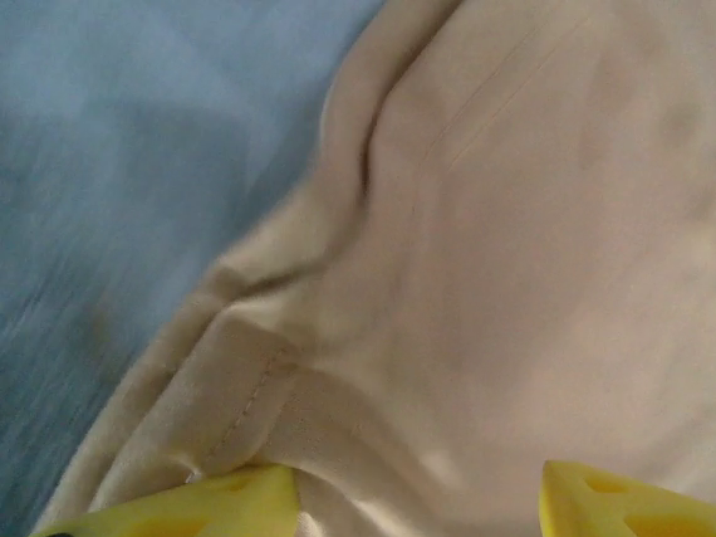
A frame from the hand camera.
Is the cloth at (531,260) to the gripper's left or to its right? Right
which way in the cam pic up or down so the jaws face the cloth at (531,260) Up
